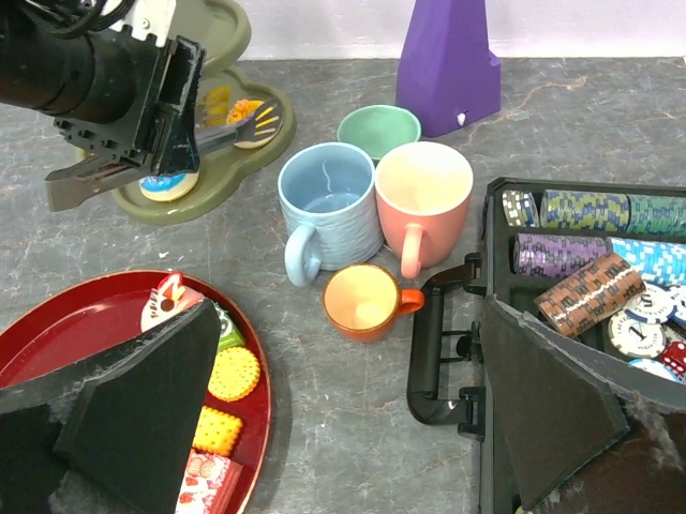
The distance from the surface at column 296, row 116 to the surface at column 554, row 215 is 356 mm.
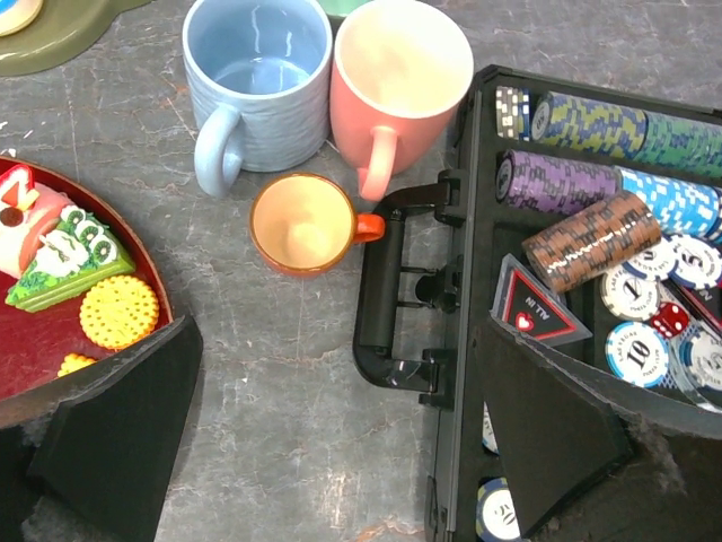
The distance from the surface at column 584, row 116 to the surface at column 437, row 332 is 176 mm.
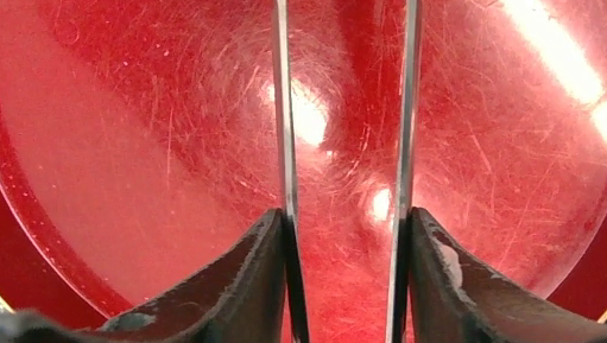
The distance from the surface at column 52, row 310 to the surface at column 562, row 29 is 255 mm.
